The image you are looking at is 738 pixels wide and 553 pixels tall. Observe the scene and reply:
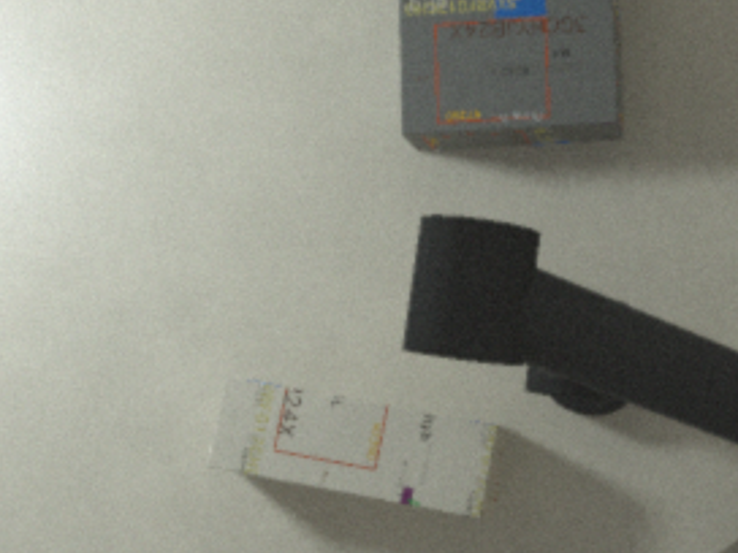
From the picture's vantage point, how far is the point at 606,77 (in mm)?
1363

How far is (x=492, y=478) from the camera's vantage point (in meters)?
1.37

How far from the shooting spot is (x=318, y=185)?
147.0 cm

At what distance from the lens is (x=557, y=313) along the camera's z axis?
946 mm

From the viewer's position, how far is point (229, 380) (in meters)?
1.40

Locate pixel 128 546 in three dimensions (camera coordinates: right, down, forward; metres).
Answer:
(-0.184, 0.208, 1.467)

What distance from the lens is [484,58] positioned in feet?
4.54

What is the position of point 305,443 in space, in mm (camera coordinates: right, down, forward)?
(-46, 123, 1379)

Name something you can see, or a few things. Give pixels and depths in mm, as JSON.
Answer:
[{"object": "box", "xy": [511, 42], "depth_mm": 1381}]

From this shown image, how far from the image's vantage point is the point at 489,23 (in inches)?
54.57

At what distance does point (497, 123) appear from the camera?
1.38m
